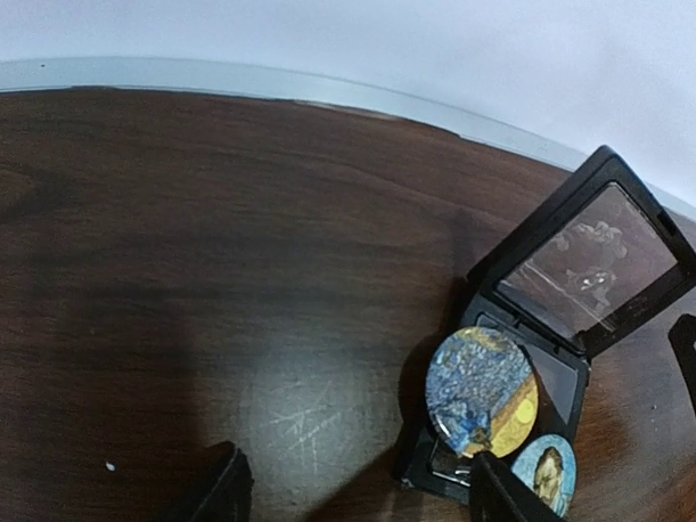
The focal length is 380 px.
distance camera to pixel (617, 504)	130 mm.
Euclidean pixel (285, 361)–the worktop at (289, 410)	15 mm.
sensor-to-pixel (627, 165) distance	90 mm.
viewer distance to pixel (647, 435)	151 mm.
